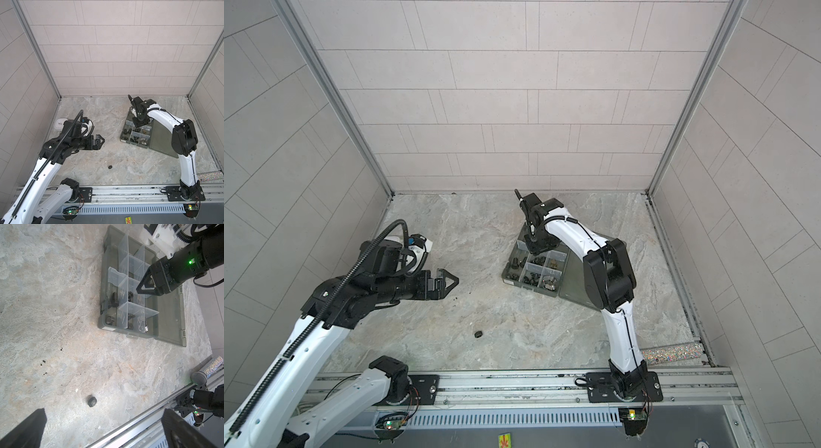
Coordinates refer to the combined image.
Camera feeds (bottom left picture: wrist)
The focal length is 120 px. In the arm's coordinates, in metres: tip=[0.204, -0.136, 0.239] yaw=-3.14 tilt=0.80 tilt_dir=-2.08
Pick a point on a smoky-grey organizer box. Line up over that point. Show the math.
Smoky-grey organizer box: pixel (101, 321)
Going straight down, the gripper lands at: (59, 385)
Offset right in the picture ≈ 0.094 m
Offset up in the picture ≈ 0.154 m
Picture right, in the arm's axes = (cos(yaw), sin(yaw)) = (cos(-3.14), sin(-3.14)) = (-1.000, -0.002)
Picture up, in the arm's axes = (-sin(yaw), cos(yaw)) = (0.002, -1.000)
Move = offset right · picture right + offset up · picture up = 0.094 · (-1.000, -0.002) + 0.154 · (0.002, -1.000) = (-0.094, -0.154) m
Target = tip + move = (0.204, -0.136) + (-0.094, -0.154) = (0.110, -0.290) m
Length of the move = √((-0.094)² + (-0.154)²) = 0.180 m
Already lined up (within 0.02 m)? 0.180 ≥ 0.02, so no
